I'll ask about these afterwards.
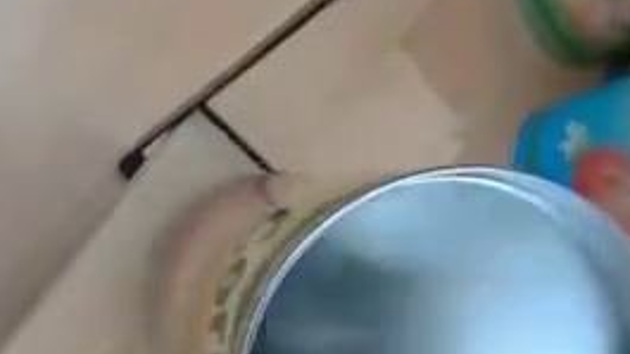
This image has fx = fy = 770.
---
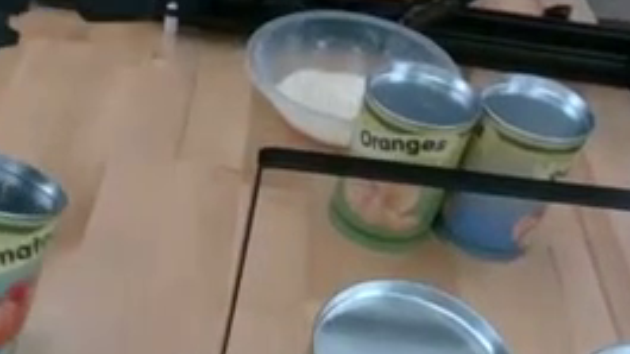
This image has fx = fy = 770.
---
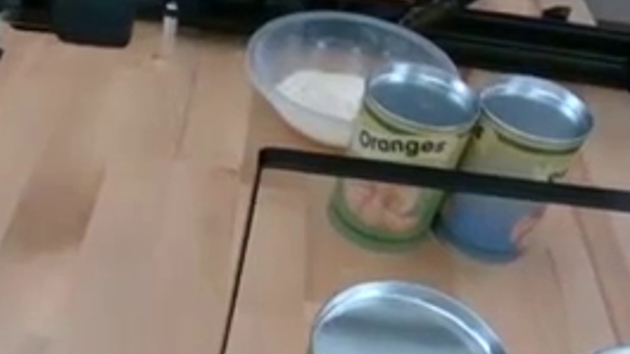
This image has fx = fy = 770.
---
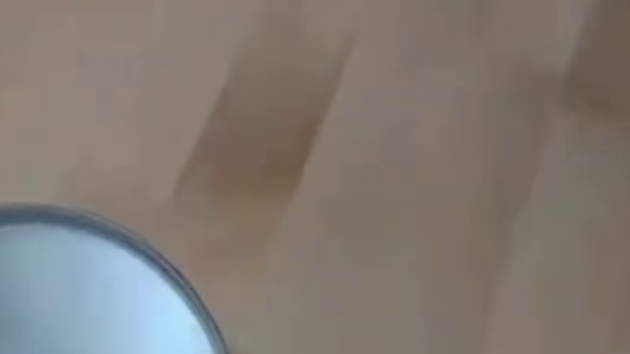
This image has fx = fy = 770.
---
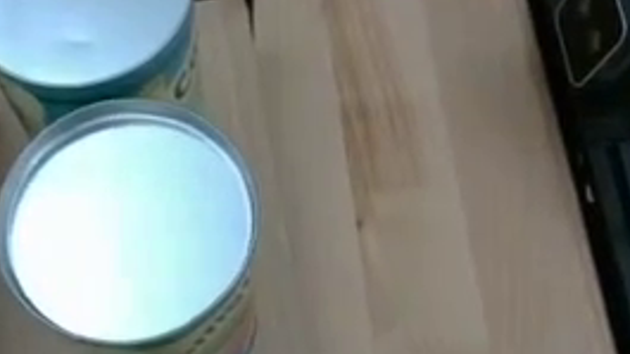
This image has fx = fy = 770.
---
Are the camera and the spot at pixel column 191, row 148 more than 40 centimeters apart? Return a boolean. False
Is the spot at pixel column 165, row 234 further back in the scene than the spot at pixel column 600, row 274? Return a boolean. False
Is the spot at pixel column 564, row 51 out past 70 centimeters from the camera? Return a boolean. False
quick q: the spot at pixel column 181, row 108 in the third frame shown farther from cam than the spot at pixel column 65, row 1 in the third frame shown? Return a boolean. True
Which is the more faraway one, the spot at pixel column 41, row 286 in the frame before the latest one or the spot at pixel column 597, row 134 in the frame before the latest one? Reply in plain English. The spot at pixel column 597, row 134 in the frame before the latest one, I'd say.
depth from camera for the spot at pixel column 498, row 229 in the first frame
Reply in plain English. The spot at pixel column 498, row 229 in the first frame sits about 14 centimeters away.
